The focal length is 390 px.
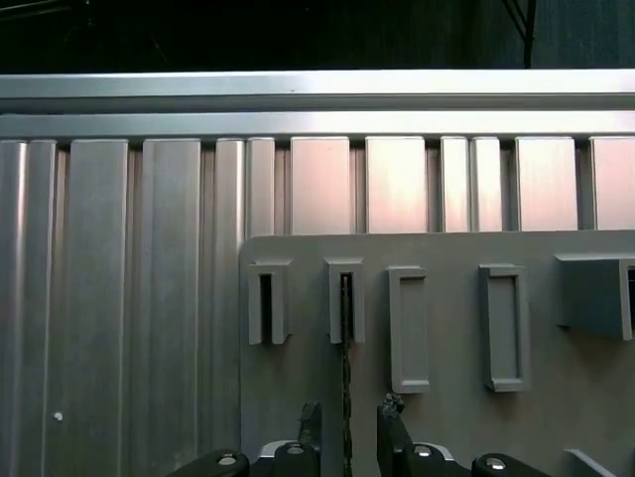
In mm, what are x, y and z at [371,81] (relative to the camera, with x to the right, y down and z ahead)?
(29, -85, 206)

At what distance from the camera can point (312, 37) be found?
1057 mm

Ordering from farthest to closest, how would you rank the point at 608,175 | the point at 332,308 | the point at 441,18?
the point at 441,18, the point at 608,175, the point at 332,308

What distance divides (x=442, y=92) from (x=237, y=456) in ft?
0.63

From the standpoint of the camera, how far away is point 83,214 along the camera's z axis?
0.674ft

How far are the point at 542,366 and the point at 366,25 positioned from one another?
108.3 cm

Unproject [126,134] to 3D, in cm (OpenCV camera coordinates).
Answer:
(-10.0, -5.8, 20.7)

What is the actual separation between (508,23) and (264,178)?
3.816ft

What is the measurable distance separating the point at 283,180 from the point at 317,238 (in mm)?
37

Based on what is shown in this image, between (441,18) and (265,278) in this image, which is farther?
(441,18)

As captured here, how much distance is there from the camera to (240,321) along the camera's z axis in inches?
7.88

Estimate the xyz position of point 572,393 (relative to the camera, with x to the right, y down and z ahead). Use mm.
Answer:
(128, 74, 194)

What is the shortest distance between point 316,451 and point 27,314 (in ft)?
0.58

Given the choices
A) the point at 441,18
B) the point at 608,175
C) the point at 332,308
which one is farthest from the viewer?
the point at 441,18

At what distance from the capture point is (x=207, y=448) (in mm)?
200

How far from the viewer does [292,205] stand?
0.20 meters

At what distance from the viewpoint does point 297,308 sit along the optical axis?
0.20 metres

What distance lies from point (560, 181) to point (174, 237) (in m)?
0.20

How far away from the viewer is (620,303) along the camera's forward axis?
0.519 feet

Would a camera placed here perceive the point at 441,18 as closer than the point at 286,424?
No

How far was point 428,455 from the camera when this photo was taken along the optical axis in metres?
0.11

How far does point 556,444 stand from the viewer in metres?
0.19

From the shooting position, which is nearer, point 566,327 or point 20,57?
point 566,327
